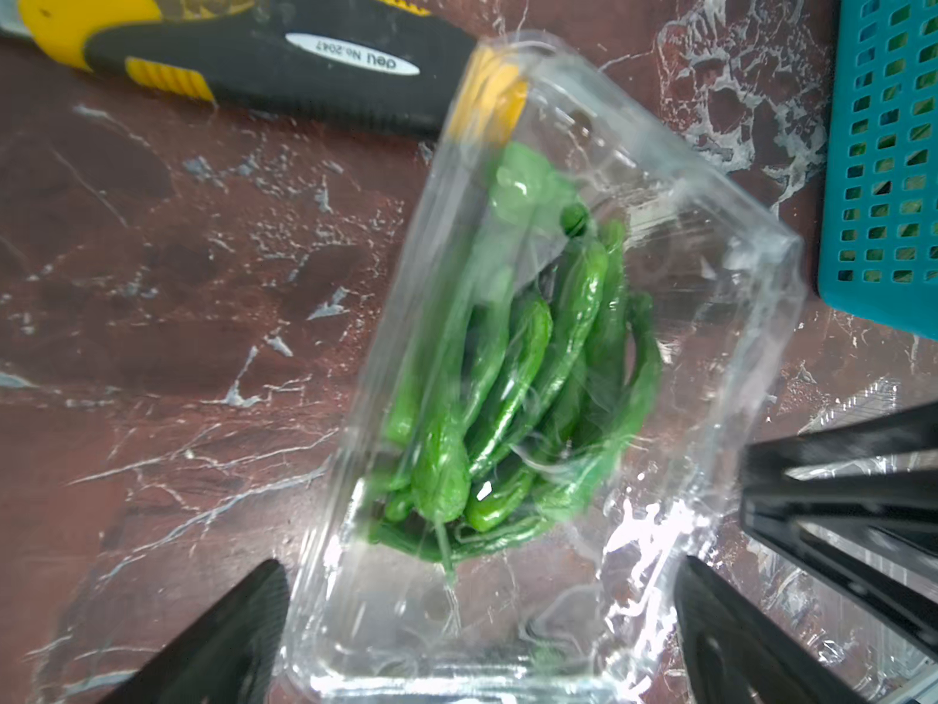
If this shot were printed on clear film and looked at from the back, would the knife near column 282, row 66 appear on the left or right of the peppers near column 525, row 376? Right
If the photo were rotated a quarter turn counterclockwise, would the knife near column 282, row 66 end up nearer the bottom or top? Bottom
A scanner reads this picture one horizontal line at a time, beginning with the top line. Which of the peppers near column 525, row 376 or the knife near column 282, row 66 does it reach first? The knife
